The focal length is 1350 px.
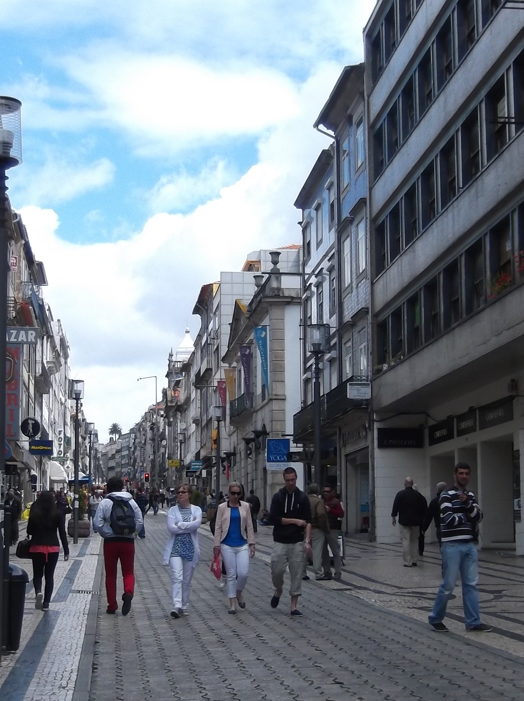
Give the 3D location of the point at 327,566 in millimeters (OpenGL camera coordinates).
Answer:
(1140, -3771, -23467)

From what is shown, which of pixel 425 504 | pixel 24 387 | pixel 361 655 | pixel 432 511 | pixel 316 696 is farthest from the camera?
pixel 24 387

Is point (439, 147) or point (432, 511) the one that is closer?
point (432, 511)

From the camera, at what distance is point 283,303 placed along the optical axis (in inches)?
2599

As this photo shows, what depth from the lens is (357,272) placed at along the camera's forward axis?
4739cm

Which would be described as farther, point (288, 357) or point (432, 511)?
point (288, 357)

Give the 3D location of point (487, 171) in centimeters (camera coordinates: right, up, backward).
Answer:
(500, 397, -3007)

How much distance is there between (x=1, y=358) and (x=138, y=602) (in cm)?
841

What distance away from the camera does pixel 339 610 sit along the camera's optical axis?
17.6m

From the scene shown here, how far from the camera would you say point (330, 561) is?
24.4 m

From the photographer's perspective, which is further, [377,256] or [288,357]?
[288,357]

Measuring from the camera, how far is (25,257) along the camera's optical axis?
78216 mm

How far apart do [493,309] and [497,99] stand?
4.80m

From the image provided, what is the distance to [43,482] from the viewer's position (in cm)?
6342

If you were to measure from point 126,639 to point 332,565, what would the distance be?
9.73 metres

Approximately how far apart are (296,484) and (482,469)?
15.8 m

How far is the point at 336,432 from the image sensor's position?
170ft

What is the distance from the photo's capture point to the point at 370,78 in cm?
4440

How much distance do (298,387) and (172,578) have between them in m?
48.0

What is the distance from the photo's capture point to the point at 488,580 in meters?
22.5

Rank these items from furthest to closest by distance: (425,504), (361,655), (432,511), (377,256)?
(377,256) → (425,504) → (432,511) → (361,655)

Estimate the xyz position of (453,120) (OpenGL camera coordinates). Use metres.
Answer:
(4.68, 5.63, -33.18)

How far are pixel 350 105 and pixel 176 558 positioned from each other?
3369 centimetres
